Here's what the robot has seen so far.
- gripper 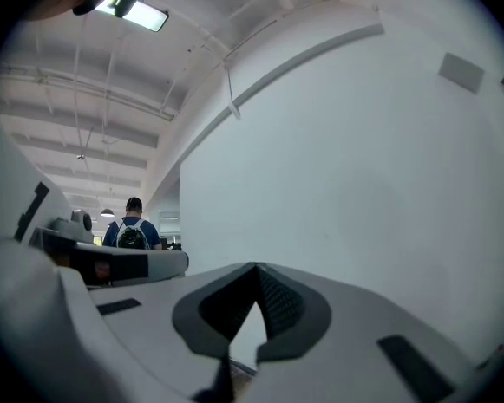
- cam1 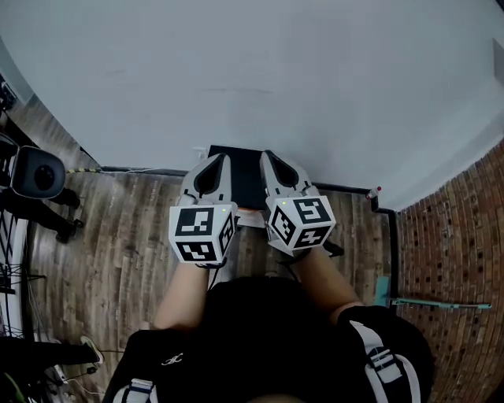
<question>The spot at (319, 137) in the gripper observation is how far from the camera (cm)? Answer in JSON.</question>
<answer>{"estimate_cm": 49.1}</answer>
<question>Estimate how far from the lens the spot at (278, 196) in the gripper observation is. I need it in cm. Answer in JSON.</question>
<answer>{"estimate_cm": 59.5}</answer>
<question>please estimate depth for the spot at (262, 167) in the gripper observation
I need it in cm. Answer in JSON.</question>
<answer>{"estimate_cm": 66.9}</answer>
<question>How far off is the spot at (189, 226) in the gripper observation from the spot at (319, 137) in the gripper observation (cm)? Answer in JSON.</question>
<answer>{"estimate_cm": 117.5}</answer>
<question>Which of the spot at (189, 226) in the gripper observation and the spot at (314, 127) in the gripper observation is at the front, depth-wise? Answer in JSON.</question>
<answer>{"estimate": "spot at (314, 127) in the gripper observation"}</answer>
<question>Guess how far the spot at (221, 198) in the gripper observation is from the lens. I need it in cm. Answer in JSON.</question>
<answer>{"estimate_cm": 85.9}</answer>
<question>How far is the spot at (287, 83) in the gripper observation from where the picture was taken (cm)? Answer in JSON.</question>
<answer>{"estimate_cm": 59.9}</answer>
